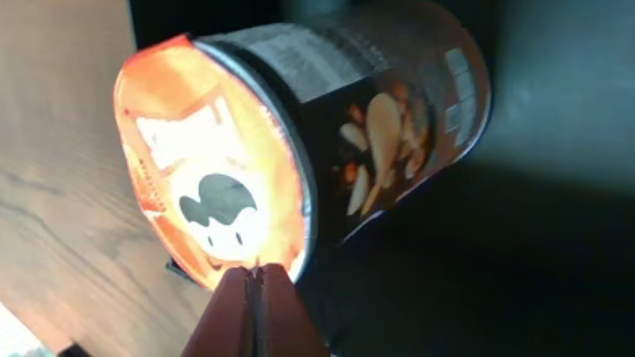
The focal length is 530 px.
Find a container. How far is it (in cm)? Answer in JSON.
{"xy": [290, 119], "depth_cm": 11.5}
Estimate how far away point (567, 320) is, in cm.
15.9
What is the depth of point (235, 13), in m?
0.216
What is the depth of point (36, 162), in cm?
51.5
